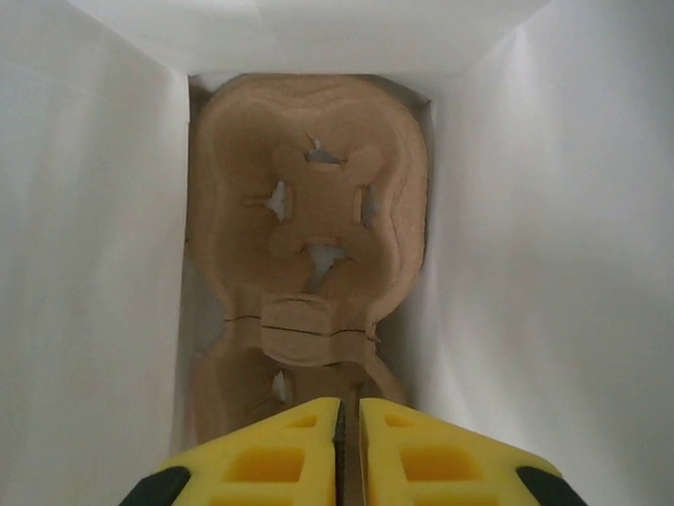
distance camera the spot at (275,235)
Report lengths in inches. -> I'd say 9.3 in.
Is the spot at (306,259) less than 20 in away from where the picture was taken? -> yes
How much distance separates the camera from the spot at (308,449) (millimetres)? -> 68 mm or so.
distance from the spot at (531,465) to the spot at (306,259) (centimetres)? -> 18.4 cm or so.
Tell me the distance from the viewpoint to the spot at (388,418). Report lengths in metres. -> The camera is 0.079 m from the spot at (388,418).
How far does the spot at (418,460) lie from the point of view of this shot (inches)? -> Maybe 2.7 in.
